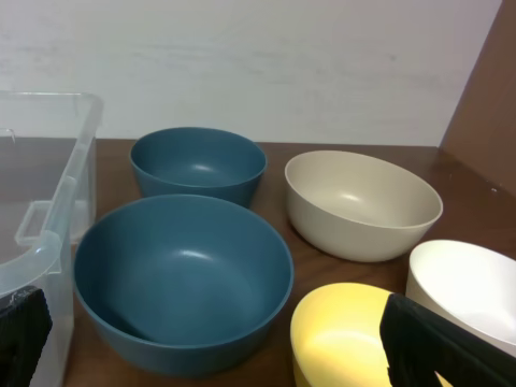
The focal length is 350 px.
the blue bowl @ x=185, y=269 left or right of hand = left
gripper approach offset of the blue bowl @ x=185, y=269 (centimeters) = 20.3
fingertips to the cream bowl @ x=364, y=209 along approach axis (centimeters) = 32.6
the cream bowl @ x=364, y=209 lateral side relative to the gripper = right
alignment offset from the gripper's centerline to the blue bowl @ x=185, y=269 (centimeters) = 2.5 to the left; 13.6 down
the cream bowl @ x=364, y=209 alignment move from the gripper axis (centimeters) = 19.7 to the right; 13.4 down
